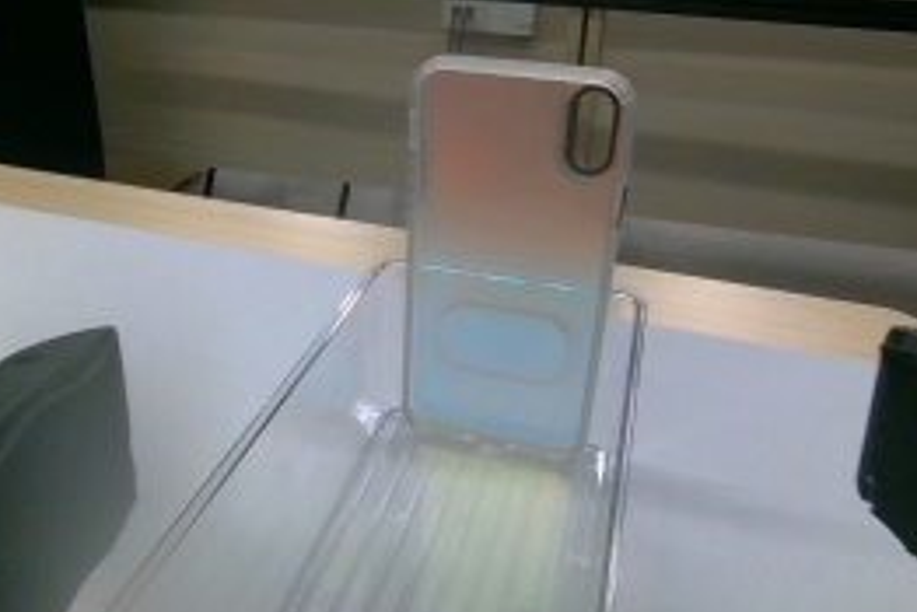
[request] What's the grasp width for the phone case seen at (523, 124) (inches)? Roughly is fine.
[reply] 3 in
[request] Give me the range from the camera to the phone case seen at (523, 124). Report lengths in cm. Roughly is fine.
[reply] 25 cm
